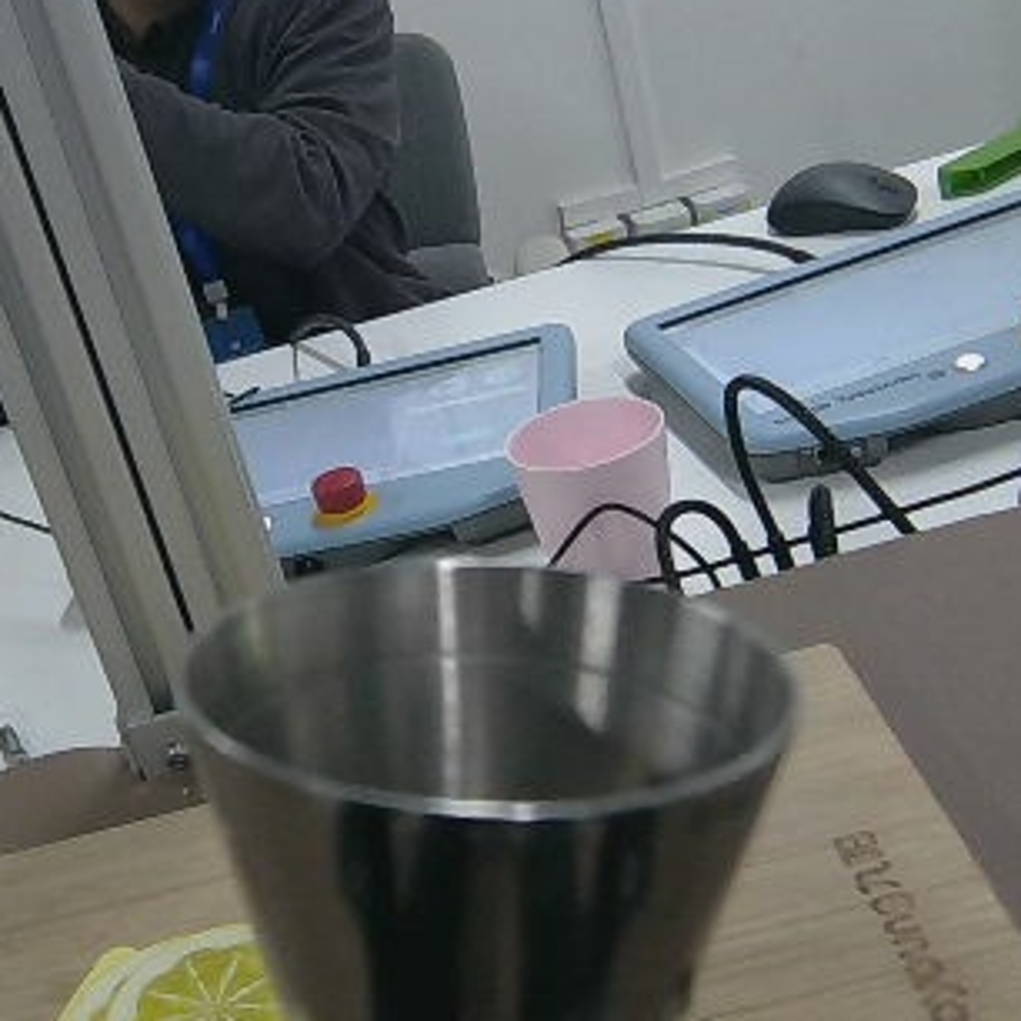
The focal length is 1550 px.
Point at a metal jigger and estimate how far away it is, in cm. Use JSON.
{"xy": [488, 779], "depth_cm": 13.7}
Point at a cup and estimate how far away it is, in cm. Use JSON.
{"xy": [585, 455], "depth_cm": 74.7}
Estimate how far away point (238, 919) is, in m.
0.42
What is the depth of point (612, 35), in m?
2.37
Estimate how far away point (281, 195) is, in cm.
119.8
